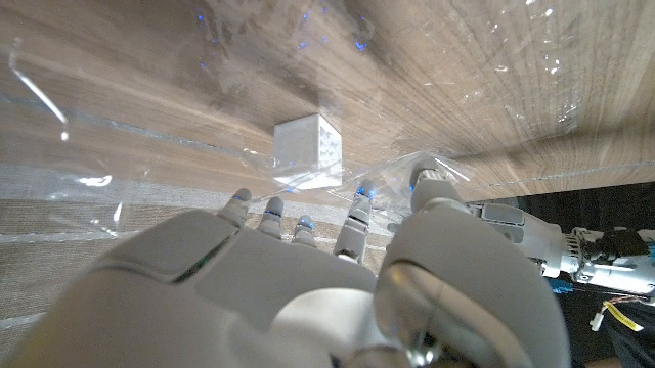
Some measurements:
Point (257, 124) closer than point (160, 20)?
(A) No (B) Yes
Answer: (A)
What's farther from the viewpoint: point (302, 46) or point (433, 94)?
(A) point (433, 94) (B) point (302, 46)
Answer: (A)
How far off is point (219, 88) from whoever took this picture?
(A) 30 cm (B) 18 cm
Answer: (B)
